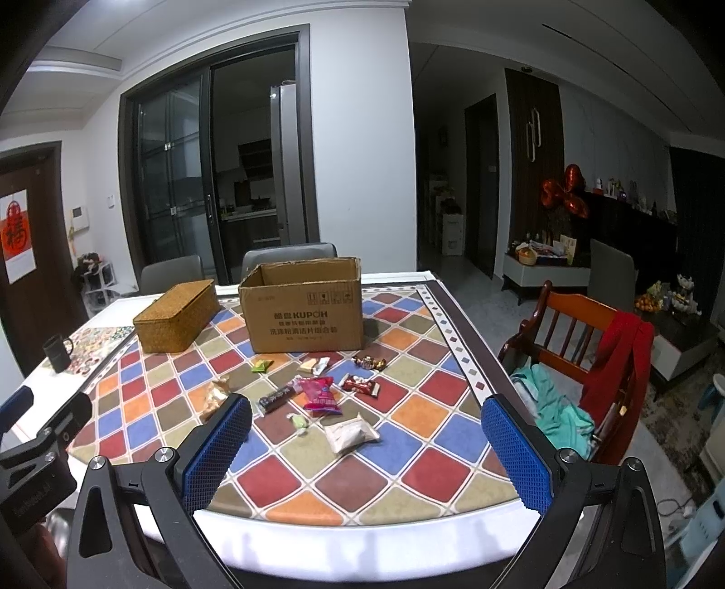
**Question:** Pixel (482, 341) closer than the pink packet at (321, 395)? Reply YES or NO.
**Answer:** NO

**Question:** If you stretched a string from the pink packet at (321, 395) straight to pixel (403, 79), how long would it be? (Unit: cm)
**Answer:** 171.4cm

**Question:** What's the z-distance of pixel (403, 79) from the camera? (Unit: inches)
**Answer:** 47.5in

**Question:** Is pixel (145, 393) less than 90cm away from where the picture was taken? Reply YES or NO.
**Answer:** YES

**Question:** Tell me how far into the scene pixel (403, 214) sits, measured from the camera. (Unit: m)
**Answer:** 1.590m

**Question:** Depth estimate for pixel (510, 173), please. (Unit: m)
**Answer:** 2.144m

